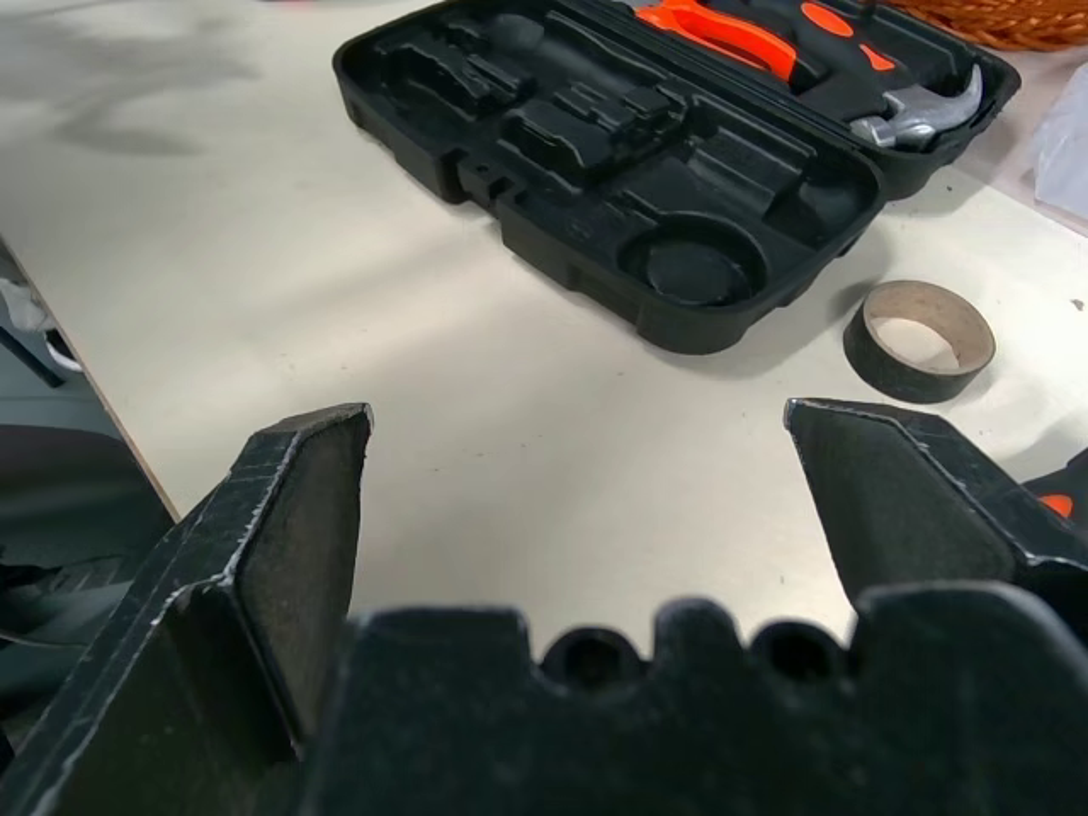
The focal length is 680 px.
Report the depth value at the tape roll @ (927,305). 27.3 centimetres or so.
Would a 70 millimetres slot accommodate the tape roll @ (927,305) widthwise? yes
